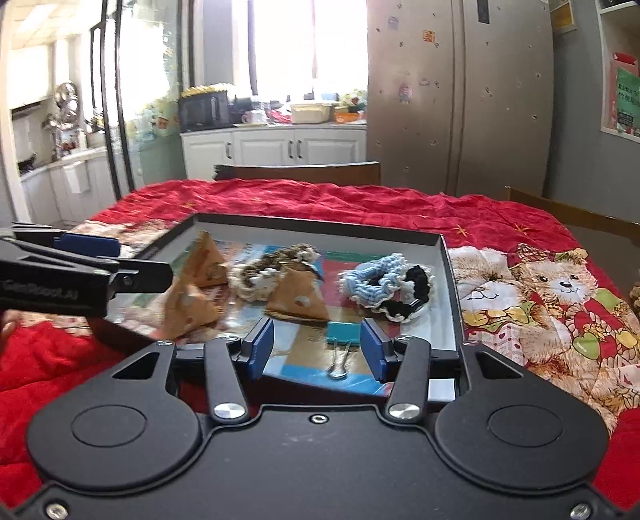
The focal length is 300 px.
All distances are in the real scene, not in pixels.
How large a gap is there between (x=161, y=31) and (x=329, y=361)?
8.238ft

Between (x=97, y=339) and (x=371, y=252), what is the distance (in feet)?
1.00

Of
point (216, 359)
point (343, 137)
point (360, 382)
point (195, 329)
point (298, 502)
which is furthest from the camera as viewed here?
point (343, 137)

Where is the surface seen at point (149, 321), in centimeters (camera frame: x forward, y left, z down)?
(24.0, 15.7, 6.5)

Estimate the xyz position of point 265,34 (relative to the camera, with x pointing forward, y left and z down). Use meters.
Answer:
(1.862, 0.416, -1.717)

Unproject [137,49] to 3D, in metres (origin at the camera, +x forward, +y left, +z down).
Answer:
(1.412, 1.253, -1.400)

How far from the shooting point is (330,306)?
0.26m

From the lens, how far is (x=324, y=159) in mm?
1743

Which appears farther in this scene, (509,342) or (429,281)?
(429,281)

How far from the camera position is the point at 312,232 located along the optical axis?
1.140ft

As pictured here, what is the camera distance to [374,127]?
4.107 ft

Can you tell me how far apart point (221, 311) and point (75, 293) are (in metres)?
0.16

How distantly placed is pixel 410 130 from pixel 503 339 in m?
1.21

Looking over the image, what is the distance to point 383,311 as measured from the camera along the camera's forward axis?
0.797 feet

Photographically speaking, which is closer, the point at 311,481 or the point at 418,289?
the point at 311,481

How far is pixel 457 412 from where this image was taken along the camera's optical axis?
5.1 cm

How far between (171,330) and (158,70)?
2.29 metres

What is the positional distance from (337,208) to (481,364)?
41.7 cm

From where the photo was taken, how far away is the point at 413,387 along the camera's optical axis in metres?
0.07

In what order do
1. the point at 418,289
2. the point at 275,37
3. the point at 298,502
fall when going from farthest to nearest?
the point at 275,37 > the point at 418,289 > the point at 298,502

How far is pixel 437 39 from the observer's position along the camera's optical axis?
0.97 metres

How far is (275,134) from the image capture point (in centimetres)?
174.9
